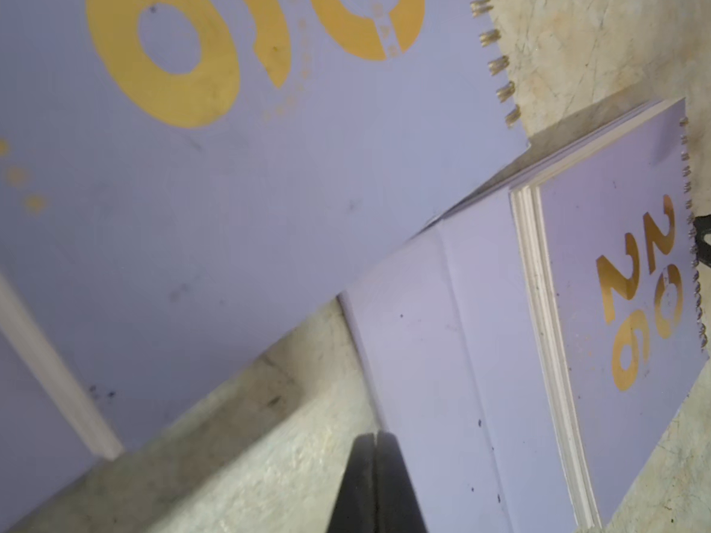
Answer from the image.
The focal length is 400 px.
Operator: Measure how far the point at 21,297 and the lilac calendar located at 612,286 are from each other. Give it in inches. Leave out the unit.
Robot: 7.6
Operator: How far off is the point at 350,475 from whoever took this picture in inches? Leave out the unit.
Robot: 3.3
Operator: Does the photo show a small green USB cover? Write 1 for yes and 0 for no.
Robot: 0
